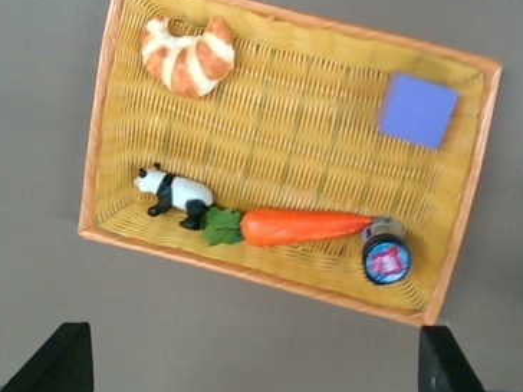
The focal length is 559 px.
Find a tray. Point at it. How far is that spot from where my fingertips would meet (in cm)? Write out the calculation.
Where the fingertips would meet: at (255, 358), depth ≈ 16.4 cm
Tray: at (286, 135), depth ≈ 62.3 cm
Forward = object depth - fingertip depth = 62.3 - 16.4 = 45.9 cm
Right of the fingertips ≈ 0.6 cm
Down from the fingertips ≈ -7.6 cm
Distance = sqrt(forward^2 + right^2 + down^2) = sqrt(45.9^2 + 0.6^2 + (-7.6)^2) = 46.5 cm
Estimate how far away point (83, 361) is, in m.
0.15
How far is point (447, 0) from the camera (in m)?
0.59
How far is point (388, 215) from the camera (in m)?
0.62
